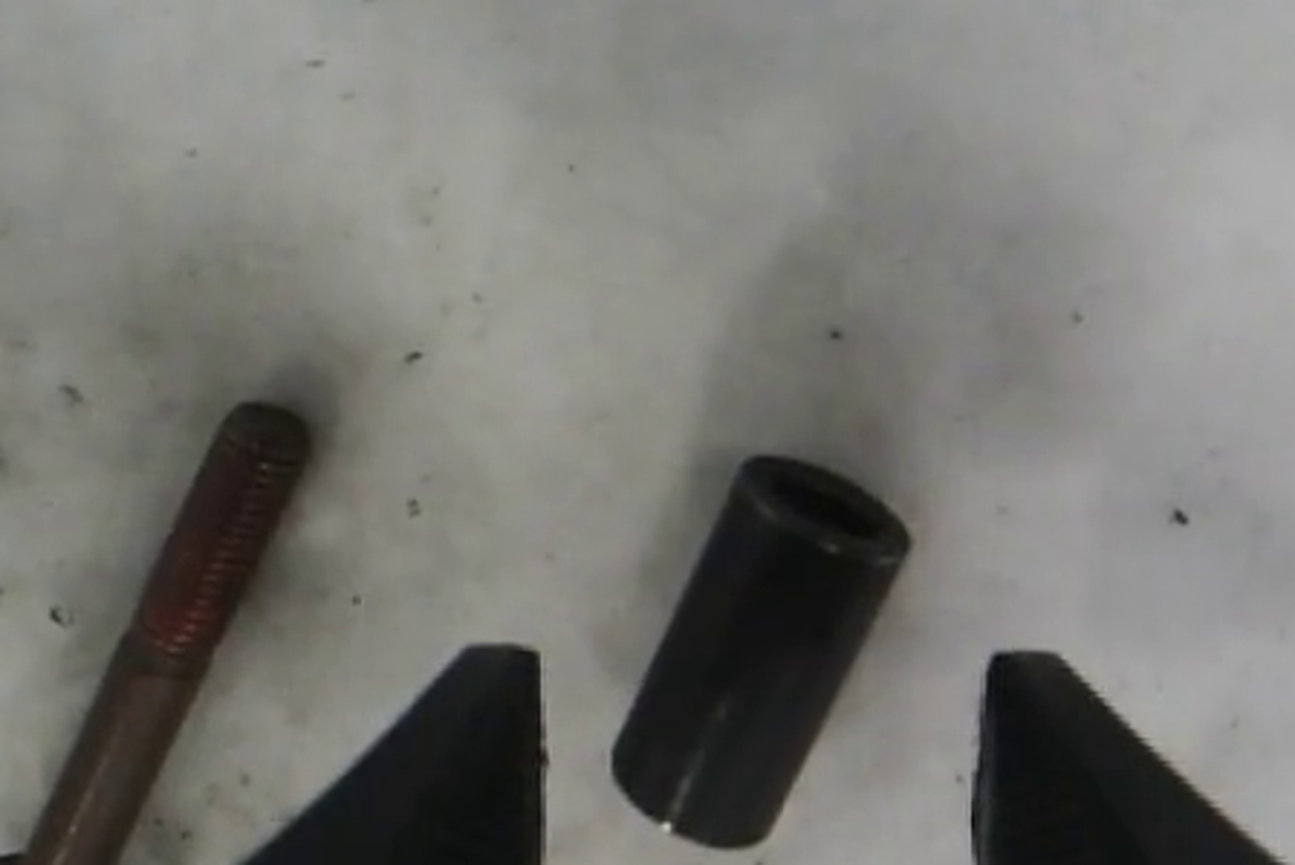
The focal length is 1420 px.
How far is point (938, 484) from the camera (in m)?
0.140
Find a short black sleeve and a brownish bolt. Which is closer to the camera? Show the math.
Short black sleeve: at (764, 649), depth ≈ 13.0 cm
Brownish bolt: at (134, 704), depth ≈ 15.3 cm
Compare the depths: 13.0 < 15.3
Answer: short black sleeve
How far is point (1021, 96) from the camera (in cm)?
13.2
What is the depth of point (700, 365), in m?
0.143
